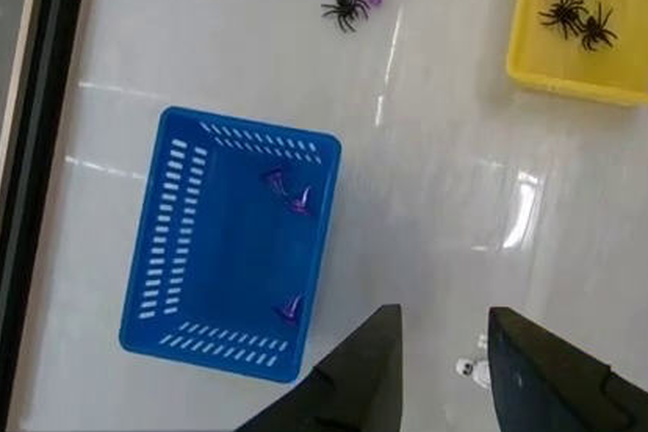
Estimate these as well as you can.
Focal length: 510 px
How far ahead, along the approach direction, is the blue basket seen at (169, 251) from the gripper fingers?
0.218 m.
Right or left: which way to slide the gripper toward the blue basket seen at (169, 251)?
Left.
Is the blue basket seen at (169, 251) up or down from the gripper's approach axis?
Down.
